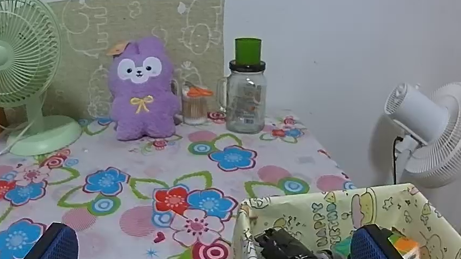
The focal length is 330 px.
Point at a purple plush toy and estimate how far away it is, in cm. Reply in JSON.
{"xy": [146, 105], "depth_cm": 62.7}
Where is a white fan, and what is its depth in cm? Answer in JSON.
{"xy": [444, 126], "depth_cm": 66.2}
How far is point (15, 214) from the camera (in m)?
0.411
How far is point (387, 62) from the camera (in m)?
0.792
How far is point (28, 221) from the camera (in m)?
0.399
